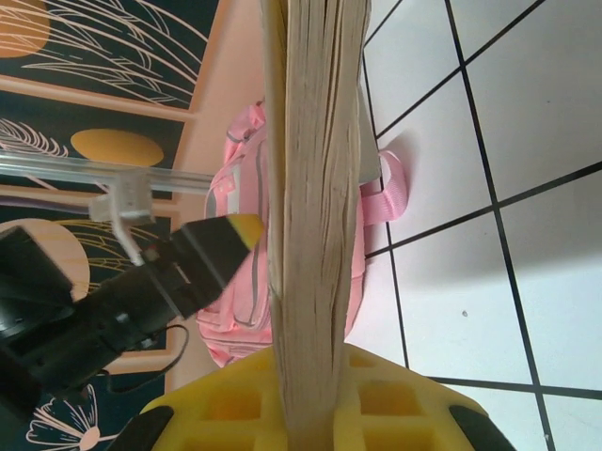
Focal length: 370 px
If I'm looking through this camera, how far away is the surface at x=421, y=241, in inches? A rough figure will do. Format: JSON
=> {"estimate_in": 11}
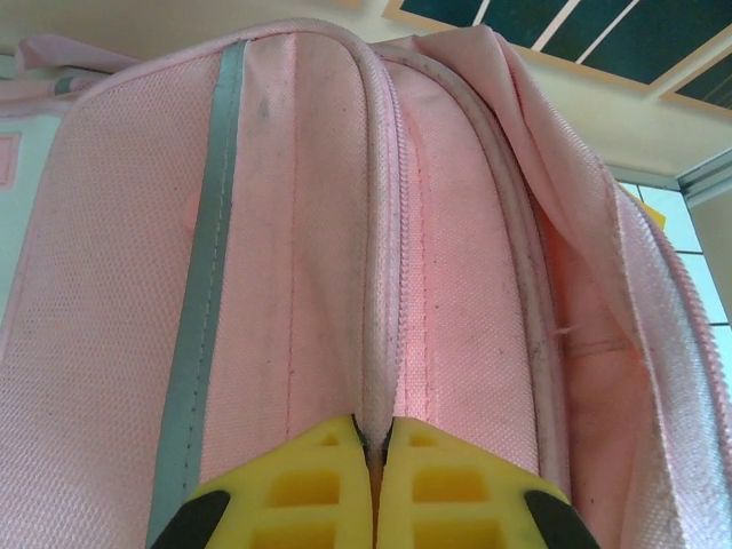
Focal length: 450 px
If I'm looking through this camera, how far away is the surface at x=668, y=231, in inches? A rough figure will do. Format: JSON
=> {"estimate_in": 24}
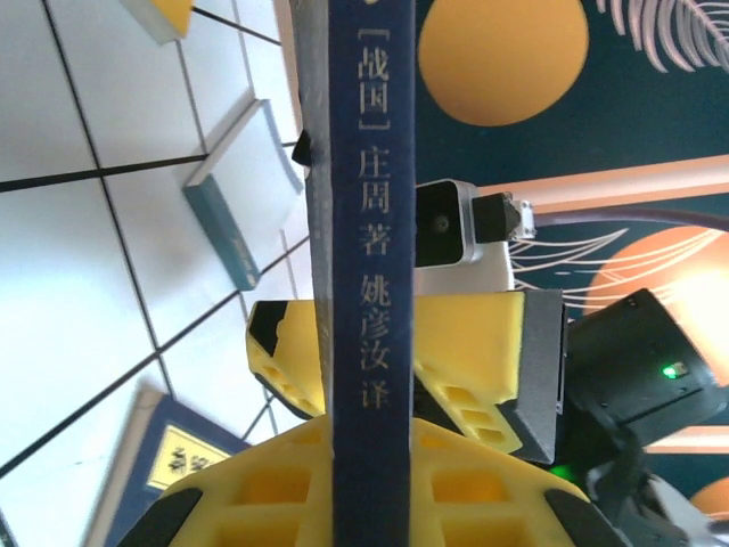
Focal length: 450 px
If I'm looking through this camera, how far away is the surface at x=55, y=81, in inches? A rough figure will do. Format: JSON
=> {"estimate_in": 8}
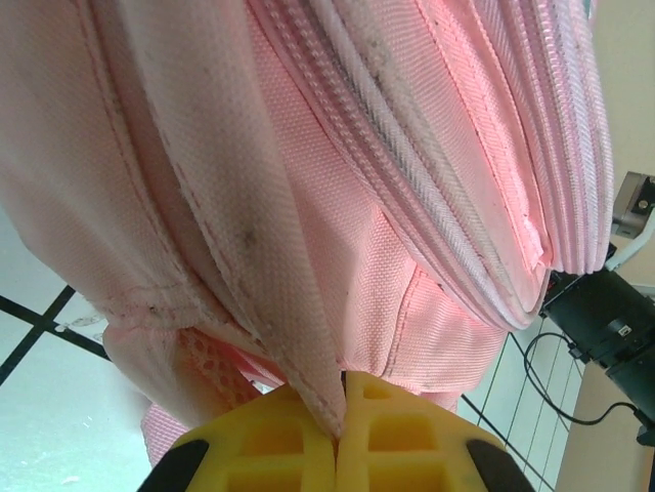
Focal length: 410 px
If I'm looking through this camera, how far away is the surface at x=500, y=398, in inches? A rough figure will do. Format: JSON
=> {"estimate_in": 18}
